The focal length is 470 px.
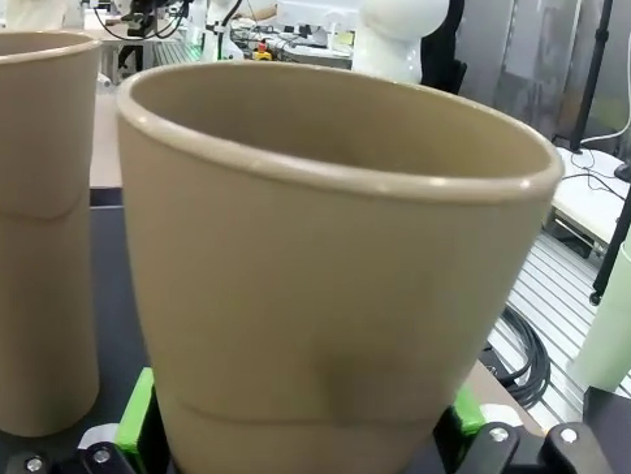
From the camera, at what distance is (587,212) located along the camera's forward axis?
0.716m

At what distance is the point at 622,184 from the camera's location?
0.922 meters

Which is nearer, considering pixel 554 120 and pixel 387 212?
pixel 387 212

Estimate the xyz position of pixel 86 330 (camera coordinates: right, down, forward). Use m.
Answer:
(-0.091, 0.038, 0.171)

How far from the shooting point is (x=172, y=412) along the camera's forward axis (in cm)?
8.8

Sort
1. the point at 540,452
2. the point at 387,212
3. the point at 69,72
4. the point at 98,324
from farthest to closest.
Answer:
the point at 98,324
the point at 69,72
the point at 540,452
the point at 387,212

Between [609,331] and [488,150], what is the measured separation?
42.8 cm

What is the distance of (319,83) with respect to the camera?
11.5cm

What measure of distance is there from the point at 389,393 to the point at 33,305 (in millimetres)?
124

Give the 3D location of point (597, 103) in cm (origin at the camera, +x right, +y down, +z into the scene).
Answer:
(157.3, -72.1, 222.2)

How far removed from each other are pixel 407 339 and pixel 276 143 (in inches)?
2.60

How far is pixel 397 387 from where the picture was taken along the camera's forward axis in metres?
0.075

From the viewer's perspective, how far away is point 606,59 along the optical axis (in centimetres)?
211.3

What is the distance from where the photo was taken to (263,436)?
7.9 cm

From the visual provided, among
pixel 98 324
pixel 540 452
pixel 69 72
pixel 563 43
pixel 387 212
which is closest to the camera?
pixel 387 212

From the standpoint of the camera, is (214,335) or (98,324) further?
(98,324)

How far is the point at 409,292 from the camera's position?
0.063 meters

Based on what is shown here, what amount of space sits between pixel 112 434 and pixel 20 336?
6.7cm

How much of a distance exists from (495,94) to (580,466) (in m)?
3.273

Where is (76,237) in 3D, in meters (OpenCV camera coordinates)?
(-0.081, 0.001, 0.146)

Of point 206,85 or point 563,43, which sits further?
point 563,43

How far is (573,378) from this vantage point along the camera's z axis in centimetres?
46.3

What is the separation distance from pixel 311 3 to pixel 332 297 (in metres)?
2.137
